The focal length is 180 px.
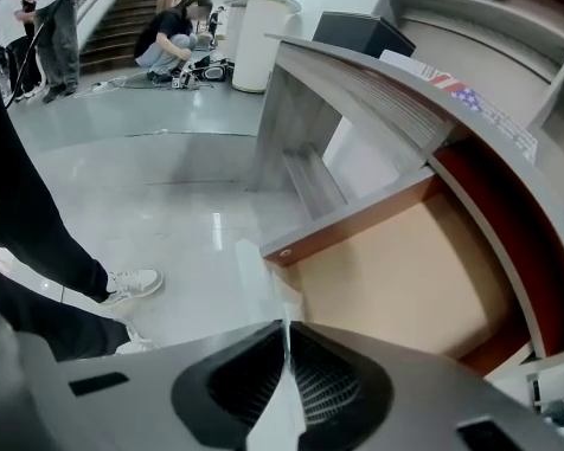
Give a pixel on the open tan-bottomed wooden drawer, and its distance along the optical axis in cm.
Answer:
(417, 272), 15.6 cm

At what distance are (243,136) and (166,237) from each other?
0.550 meters

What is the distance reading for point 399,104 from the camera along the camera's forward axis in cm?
15.3

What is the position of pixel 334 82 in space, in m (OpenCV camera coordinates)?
(0.084, -0.237, 0.245)

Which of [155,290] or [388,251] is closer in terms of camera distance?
[388,251]

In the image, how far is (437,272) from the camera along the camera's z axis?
0.146m

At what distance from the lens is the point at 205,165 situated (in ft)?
2.687

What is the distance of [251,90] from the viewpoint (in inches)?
47.76

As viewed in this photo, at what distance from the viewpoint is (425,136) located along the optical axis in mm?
136

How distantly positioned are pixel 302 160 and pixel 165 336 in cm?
87.9

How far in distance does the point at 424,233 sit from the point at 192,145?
0.875m

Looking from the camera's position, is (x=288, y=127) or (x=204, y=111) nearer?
(x=288, y=127)

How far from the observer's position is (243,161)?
2.839 ft

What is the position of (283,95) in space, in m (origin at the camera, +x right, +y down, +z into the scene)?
(0.003, -0.489, 0.592)

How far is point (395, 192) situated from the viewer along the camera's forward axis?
0.149 m

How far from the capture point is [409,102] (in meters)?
0.141

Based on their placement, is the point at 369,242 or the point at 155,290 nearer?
the point at 369,242

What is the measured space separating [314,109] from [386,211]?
2.212 ft
